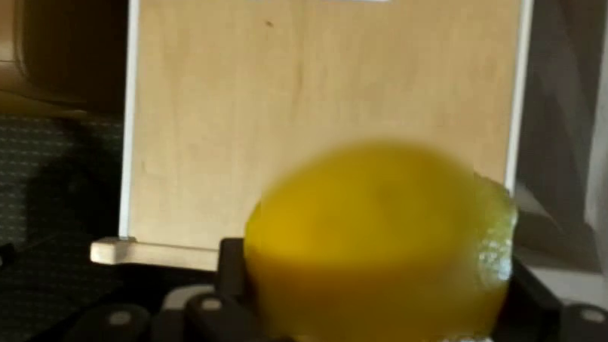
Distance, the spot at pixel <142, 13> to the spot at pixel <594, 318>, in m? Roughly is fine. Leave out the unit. 0.48
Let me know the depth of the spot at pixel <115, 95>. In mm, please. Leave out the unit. 763
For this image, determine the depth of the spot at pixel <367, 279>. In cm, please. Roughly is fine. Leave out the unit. 13
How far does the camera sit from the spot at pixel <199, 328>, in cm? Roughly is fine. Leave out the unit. 11
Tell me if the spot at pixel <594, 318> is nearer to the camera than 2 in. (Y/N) N
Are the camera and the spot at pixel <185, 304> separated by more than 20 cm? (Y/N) N
